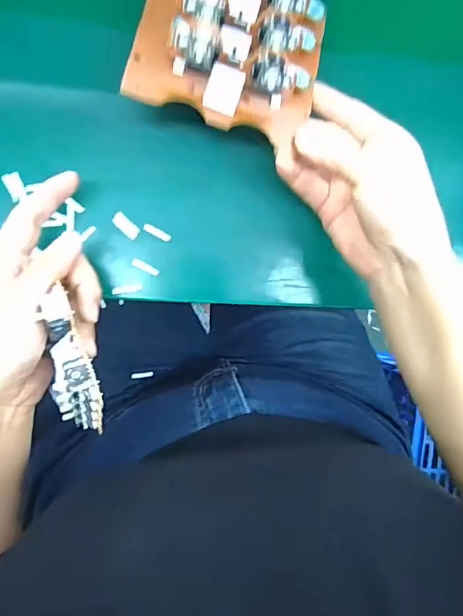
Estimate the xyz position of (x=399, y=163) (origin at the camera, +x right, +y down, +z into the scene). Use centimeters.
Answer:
(10.8, -9.3, 30.4)

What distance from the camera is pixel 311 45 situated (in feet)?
1.059

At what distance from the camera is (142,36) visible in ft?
0.965

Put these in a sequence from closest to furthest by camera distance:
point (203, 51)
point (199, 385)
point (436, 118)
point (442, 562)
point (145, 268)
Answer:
point (442, 562), point (203, 51), point (145, 268), point (199, 385), point (436, 118)

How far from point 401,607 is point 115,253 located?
287 millimetres

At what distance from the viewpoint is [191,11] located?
0.895 ft

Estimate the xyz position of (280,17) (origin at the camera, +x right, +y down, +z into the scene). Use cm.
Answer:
(2.9, -17.3, 28.1)

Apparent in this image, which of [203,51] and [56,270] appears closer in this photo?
[203,51]

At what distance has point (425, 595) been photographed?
18.8 centimetres

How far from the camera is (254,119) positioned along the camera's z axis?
1.009 feet

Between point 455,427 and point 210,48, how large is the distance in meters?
0.285

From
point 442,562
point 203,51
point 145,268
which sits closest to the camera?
point 442,562

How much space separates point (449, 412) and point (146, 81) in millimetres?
290

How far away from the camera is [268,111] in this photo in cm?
30.9

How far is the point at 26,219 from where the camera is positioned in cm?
30.5

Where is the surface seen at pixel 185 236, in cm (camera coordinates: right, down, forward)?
(-3.7, -5.8, 38.0)

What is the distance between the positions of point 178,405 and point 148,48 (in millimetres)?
283

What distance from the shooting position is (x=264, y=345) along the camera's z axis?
0.530 meters

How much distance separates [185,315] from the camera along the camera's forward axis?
56.0 cm

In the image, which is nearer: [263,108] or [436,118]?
[263,108]

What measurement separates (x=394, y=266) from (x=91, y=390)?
196 mm

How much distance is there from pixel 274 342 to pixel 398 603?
351mm

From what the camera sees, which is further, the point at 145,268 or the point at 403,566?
the point at 145,268
